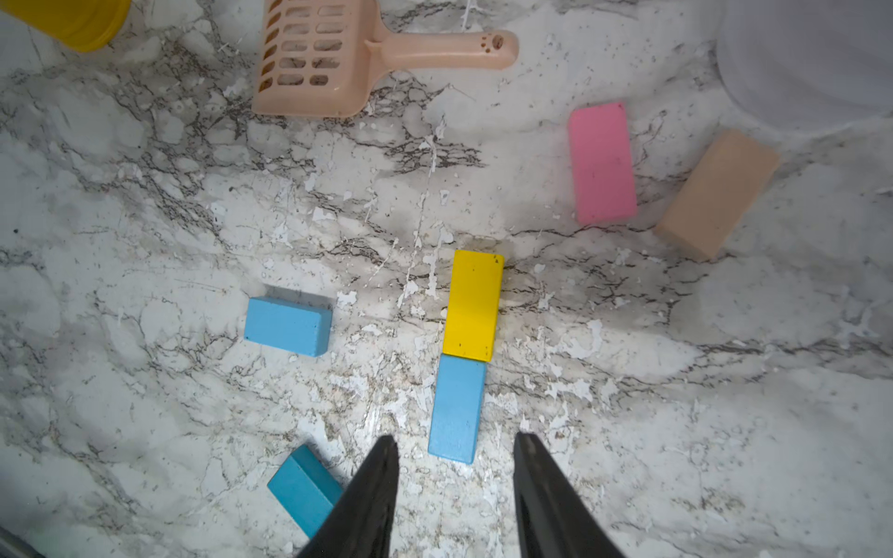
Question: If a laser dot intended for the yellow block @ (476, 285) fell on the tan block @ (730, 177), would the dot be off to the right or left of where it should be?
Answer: right

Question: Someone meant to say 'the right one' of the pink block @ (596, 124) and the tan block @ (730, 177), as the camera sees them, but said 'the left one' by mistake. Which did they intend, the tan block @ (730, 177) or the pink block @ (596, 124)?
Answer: the tan block

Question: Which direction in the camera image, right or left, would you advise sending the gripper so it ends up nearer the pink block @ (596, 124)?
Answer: right

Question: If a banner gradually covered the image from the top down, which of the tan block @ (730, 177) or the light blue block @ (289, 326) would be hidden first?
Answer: the tan block

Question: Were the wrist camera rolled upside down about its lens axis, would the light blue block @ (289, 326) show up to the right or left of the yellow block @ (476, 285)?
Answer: right

